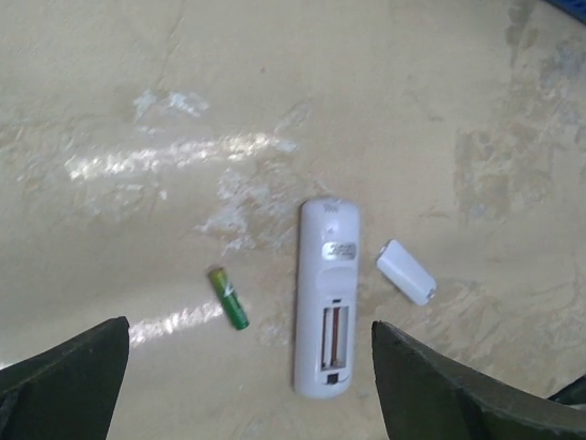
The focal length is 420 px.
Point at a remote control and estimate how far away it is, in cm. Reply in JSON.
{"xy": [327, 299], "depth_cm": 28.7}
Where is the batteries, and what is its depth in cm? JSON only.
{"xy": [227, 296], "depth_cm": 26.9}
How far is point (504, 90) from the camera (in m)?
0.374
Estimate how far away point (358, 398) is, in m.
0.333
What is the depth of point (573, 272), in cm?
44.9
